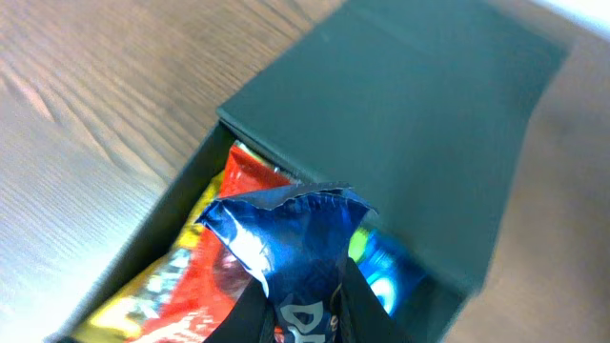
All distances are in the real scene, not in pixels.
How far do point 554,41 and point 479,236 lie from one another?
22.2cm

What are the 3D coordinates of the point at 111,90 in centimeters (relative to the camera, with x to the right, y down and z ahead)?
(-18.6, -7.8, 29.8)

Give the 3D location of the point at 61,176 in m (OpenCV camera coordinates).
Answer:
(-0.227, 0.006, 0.289)

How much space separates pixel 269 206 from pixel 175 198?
0.499 feet

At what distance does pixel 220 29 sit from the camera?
0.302m

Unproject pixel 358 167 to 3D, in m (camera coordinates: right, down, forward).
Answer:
(0.037, -0.002, 0.204)

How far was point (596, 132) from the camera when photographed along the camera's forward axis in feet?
0.900

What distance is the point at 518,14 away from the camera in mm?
293

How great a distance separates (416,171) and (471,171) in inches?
1.78

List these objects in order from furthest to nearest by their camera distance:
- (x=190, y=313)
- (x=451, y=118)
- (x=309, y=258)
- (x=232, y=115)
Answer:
(x=451, y=118), (x=232, y=115), (x=190, y=313), (x=309, y=258)

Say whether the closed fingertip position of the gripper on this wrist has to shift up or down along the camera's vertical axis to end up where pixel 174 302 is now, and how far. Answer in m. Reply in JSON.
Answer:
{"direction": "down", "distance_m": 0.044}

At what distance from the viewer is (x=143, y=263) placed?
212 millimetres

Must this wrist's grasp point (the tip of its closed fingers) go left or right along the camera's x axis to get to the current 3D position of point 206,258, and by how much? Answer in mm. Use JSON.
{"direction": "left", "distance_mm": 58}

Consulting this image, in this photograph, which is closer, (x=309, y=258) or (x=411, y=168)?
(x=309, y=258)

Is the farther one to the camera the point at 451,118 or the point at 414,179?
the point at 451,118

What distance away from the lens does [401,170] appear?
21.0cm

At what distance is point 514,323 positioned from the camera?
0.257m

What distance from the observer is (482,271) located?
188 mm

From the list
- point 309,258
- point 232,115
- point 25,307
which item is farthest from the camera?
point 25,307

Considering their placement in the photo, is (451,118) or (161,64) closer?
(451,118)

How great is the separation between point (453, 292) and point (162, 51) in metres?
0.322

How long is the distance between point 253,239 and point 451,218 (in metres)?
0.170

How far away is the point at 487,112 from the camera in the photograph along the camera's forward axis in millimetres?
262

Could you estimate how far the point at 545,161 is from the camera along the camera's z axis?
273 mm

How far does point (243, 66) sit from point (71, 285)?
255 mm

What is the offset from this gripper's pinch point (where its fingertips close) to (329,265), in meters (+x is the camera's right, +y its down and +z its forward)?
(0.006, -0.013, -0.025)

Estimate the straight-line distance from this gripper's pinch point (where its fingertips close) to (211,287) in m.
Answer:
0.108
